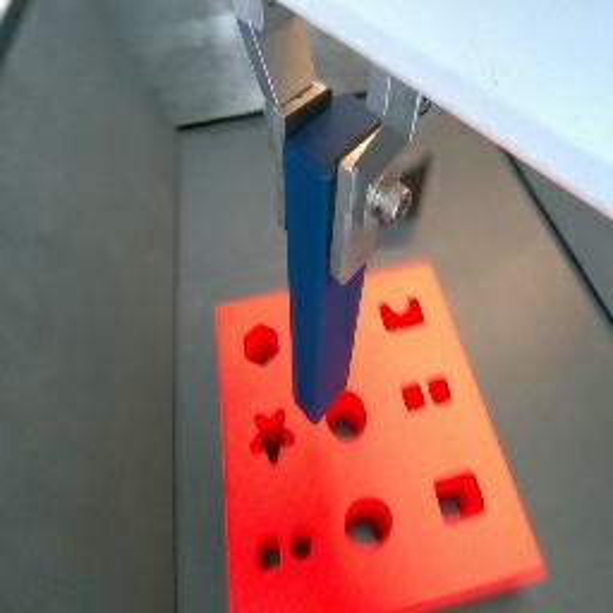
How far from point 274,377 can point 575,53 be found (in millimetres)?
304

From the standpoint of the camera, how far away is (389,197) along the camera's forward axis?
109 mm

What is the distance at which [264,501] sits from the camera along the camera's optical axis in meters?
0.297

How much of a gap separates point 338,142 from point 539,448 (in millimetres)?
354

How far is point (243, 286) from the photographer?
461mm

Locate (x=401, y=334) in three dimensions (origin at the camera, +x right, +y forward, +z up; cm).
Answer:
(9.9, 36.4, -1.8)

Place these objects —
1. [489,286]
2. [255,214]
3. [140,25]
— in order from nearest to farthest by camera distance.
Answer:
1. [489,286]
2. [255,214]
3. [140,25]

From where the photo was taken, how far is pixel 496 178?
53.8 centimetres

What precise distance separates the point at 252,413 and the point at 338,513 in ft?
0.316

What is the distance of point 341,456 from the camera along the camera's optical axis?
31.2cm

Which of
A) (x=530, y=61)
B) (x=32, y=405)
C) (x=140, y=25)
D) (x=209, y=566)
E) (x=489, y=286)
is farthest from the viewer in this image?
(x=140, y=25)

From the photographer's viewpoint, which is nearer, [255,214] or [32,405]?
[32,405]

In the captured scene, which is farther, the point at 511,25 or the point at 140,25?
the point at 140,25

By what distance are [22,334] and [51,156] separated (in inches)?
6.55

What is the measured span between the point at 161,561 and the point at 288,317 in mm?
196

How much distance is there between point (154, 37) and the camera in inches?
22.86

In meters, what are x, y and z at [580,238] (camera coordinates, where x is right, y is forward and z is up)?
(0.350, 0.462, 0.066)

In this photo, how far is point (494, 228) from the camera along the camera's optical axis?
49.3cm

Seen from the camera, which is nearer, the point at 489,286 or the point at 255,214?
the point at 489,286

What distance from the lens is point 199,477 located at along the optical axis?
0.356 m

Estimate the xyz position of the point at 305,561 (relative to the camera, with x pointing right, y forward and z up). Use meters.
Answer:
(0.004, 0.277, -0.141)

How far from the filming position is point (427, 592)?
0.872ft

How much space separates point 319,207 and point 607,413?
40.7 cm
